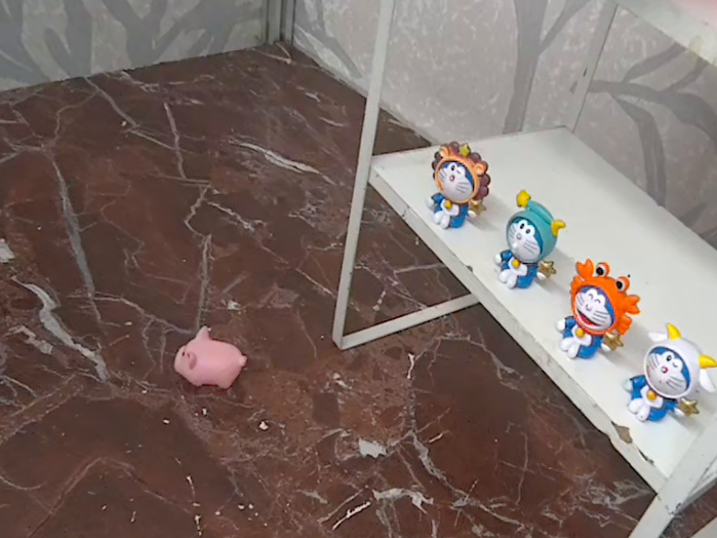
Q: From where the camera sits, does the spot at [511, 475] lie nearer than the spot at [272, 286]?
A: Yes.
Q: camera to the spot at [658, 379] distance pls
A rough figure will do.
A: The spot at [658, 379] sits about 320 mm away.
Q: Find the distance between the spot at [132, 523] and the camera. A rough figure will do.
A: It's about 445 mm away.
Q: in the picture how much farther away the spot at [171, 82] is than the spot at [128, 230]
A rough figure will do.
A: It's 214 mm farther away.
